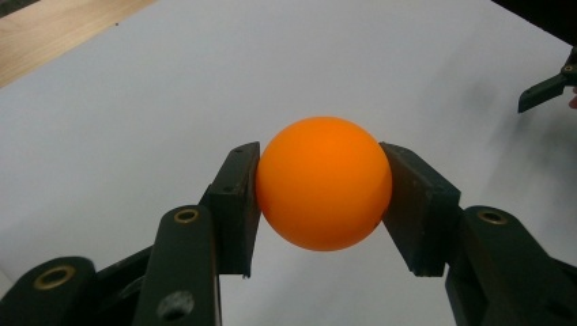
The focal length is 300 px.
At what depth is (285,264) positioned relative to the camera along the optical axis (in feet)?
0.750

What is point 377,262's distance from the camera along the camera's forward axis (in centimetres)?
24.0

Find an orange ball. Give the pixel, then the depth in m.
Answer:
[324, 192], 0.082 m

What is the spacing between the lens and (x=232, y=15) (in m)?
0.331

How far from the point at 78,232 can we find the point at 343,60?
0.968 ft

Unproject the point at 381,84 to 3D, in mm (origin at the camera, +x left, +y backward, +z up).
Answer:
(-102, -322, 86)

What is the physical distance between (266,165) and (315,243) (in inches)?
1.10

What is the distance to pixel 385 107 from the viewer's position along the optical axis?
309 mm

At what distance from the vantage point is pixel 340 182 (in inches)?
3.26

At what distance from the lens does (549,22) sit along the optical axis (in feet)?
1.463

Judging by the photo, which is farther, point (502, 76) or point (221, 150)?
point (502, 76)

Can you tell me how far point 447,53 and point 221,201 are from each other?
14.97 inches

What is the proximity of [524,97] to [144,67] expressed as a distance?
36.3 cm

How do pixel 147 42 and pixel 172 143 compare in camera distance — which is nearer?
pixel 172 143

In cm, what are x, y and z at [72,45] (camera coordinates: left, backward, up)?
(22.9, -31.1, 12.5)

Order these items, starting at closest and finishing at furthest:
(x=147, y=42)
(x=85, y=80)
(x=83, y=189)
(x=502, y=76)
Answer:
(x=83, y=189) → (x=85, y=80) → (x=147, y=42) → (x=502, y=76)

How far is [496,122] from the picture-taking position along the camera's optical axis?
0.324 meters

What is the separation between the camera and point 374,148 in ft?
0.302
